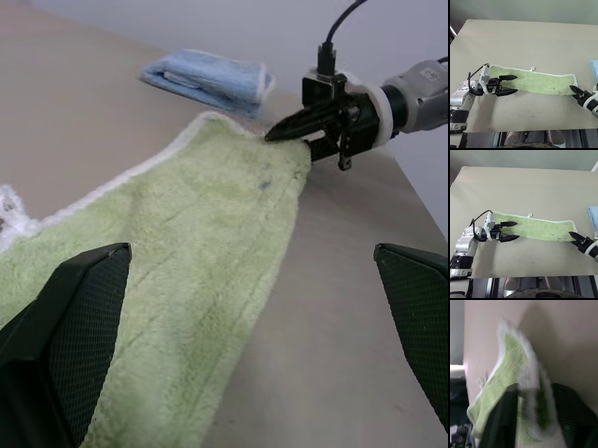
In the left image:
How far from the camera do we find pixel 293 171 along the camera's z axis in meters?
0.317

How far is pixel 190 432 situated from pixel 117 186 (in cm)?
15.3

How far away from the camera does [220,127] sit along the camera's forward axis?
14.41 inches

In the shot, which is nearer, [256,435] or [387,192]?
[256,435]

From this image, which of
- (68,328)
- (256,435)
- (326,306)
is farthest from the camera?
(326,306)

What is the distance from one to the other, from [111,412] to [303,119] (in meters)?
0.291

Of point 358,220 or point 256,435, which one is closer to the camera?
point 256,435

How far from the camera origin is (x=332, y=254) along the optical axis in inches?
9.80

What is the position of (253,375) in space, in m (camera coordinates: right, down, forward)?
(0.012, 0.064, 0.154)

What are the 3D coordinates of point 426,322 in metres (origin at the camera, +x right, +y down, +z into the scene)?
(0.044, 0.021, 0.080)

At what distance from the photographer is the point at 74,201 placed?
0.675 ft

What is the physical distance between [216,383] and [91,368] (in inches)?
3.25

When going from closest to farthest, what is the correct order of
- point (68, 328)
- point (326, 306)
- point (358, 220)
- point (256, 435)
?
point (68, 328)
point (256, 435)
point (326, 306)
point (358, 220)

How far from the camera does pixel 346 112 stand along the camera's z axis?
0.324 m

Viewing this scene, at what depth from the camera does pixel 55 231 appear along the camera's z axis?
7.14 inches

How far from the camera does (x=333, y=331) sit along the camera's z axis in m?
0.190

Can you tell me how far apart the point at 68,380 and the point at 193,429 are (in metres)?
0.080

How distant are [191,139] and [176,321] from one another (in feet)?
0.663

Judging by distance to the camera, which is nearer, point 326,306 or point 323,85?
point 326,306

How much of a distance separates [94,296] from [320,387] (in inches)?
4.83

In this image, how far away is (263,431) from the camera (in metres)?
0.136

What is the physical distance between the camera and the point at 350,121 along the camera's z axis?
32.3 centimetres

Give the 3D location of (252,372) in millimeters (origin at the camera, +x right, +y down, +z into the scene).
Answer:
(12, 63, 156)
